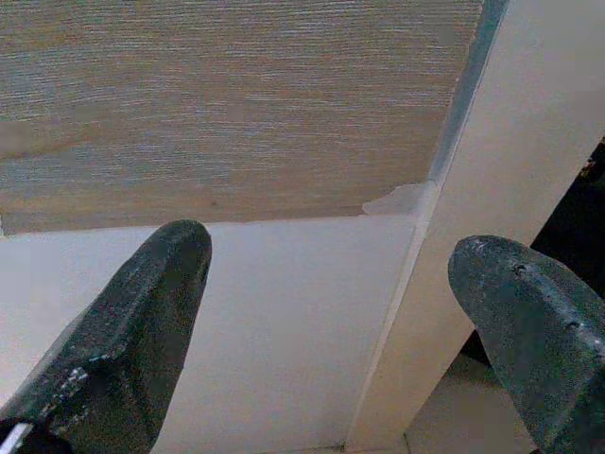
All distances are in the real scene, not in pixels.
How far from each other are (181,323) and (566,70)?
0.233 metres

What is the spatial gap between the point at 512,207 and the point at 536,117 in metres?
0.076

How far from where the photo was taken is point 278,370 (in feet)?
1.516

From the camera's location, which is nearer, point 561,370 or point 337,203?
point 561,370

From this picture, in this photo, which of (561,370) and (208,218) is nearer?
(561,370)

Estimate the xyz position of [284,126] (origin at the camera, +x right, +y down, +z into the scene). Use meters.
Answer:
(-0.009, -0.053, 0.213)

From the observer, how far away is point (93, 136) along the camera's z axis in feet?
0.689

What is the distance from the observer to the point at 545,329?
6.9cm

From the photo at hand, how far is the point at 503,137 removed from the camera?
9.15 inches

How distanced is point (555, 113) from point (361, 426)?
1.852ft

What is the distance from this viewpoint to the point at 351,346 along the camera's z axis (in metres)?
0.429

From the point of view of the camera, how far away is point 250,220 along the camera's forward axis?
0.271 m

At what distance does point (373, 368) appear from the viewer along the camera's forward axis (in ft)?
1.536

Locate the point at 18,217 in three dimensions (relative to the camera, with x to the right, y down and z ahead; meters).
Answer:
(-0.189, -0.003, 0.254)

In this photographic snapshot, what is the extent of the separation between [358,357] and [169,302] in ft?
1.361

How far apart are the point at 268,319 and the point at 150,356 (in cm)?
31.5

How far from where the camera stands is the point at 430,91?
0.204m

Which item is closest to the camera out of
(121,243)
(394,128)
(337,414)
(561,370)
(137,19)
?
(561,370)

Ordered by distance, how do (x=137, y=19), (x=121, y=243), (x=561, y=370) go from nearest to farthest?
(x=561, y=370) < (x=137, y=19) < (x=121, y=243)

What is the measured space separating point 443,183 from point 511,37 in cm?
9.6

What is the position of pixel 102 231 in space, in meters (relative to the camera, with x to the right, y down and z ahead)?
(-0.140, 0.007, 0.269)

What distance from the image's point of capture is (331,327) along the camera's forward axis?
0.395m
